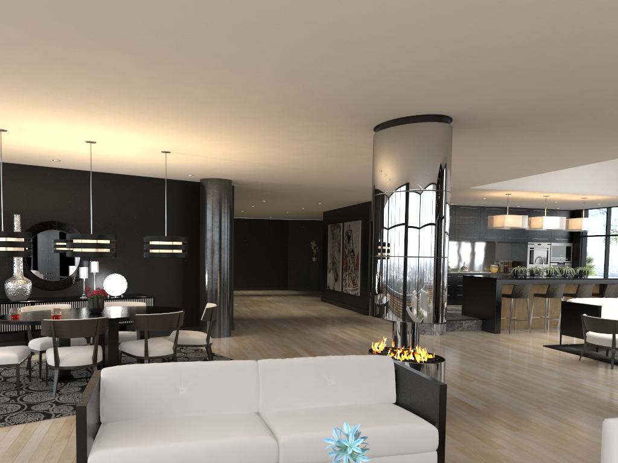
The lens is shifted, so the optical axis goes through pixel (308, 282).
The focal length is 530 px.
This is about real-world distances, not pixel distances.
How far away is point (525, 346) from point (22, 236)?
7516 millimetres

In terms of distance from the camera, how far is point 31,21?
287 centimetres

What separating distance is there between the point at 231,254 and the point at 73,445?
5.57m

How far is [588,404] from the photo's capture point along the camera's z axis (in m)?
5.44

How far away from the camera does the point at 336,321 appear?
1162cm

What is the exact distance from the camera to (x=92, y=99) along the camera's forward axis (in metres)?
4.35

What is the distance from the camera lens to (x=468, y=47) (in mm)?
3144

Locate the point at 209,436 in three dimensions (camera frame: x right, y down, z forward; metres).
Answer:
(-0.54, 0.83, 2.87)

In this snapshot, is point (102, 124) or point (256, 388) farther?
point (102, 124)

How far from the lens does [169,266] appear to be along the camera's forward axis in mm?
9291

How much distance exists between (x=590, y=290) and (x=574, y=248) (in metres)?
4.04

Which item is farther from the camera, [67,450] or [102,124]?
[102,124]

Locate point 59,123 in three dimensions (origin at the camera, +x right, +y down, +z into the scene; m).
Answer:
(-2.44, -1.56, 5.21)

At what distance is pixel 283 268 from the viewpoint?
20.6 m

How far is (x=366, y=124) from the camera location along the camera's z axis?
5.07m

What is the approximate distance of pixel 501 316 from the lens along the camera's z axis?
10867 mm

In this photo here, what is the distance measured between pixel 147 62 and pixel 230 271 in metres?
5.99

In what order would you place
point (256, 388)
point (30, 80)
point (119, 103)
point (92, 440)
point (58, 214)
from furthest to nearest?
1. point (58, 214)
2. point (119, 103)
3. point (30, 80)
4. point (256, 388)
5. point (92, 440)

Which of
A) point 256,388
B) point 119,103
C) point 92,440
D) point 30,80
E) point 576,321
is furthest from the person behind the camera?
point 576,321

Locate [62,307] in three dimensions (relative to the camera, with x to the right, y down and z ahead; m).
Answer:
(-3.12, 0.32, 6.74)

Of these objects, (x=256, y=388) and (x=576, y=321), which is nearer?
(x=256, y=388)

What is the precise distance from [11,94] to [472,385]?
5.39m

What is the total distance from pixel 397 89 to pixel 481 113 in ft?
3.46
